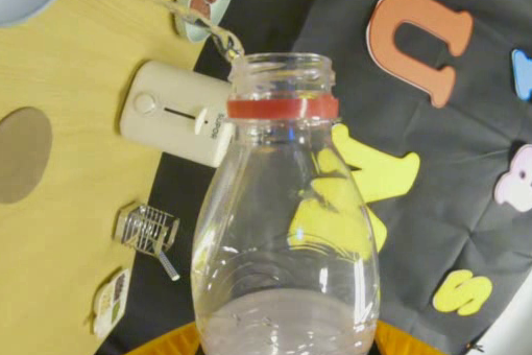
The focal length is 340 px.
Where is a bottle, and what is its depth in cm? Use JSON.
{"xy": [285, 277], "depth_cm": 8.7}
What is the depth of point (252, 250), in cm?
8.8
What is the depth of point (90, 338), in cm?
57.3
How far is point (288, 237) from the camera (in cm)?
8.7
